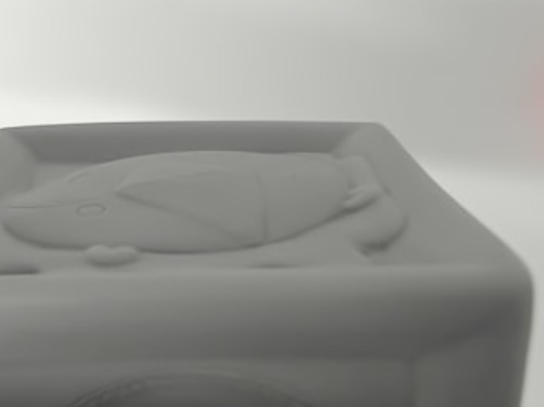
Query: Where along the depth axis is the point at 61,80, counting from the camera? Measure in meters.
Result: ~0.259 meters
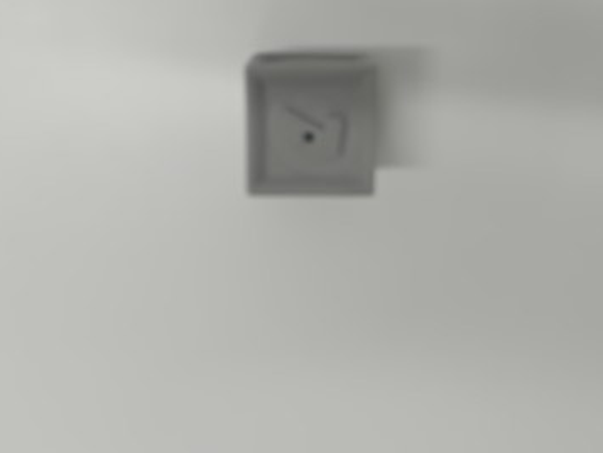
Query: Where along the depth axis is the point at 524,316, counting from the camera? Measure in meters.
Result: ~0.430 meters
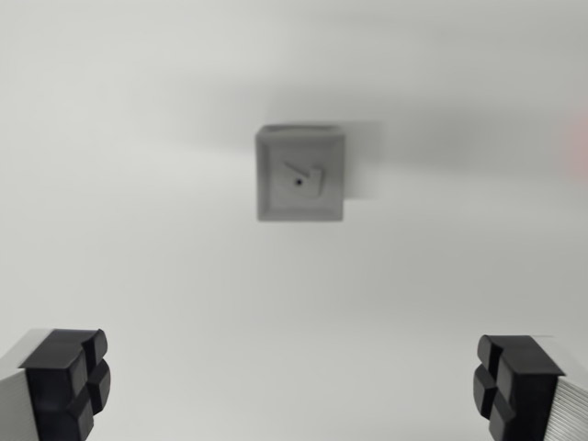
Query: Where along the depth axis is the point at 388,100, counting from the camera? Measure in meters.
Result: ~0.320 meters
